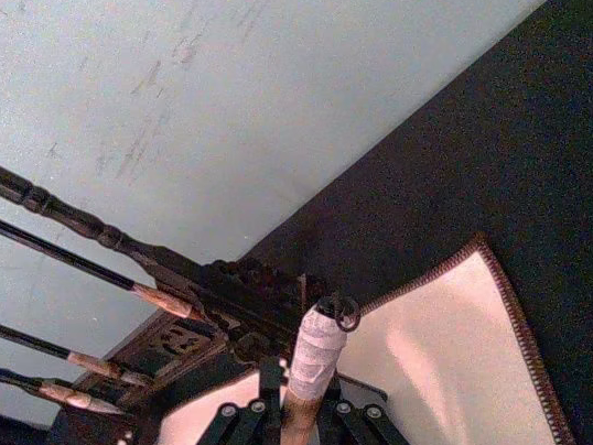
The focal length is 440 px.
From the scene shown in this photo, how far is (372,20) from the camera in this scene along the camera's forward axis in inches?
12.23

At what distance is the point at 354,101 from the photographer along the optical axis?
0.357m

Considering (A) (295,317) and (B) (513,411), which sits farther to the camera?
(A) (295,317)

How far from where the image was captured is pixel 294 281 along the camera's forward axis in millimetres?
325

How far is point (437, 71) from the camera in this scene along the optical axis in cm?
33.7

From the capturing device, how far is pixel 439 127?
1.057 ft

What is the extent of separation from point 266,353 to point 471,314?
0.399 feet

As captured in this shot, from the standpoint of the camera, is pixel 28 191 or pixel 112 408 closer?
pixel 28 191

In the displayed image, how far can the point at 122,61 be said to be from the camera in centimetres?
33.1

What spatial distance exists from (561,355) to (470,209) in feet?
0.329

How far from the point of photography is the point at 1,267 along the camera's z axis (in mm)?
522

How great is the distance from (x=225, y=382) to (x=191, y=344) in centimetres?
8.5

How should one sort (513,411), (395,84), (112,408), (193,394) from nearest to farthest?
(513,411), (395,84), (112,408), (193,394)

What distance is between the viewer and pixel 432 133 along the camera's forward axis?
325mm

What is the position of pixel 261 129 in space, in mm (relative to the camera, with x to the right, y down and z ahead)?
(-30, -80, 376)

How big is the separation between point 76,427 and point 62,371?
1.353ft

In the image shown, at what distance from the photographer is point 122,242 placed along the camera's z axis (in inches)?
9.24

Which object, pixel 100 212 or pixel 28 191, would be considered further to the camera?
pixel 100 212

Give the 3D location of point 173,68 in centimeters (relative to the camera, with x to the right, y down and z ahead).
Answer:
(-9.6, -12.0, 33.6)

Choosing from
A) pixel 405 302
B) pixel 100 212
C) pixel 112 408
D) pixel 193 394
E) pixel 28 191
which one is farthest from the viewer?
pixel 100 212

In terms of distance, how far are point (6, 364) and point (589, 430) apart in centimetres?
84.6

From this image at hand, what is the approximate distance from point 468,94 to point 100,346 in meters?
0.628

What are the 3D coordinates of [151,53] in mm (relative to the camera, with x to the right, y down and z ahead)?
(-110, -129, 327)
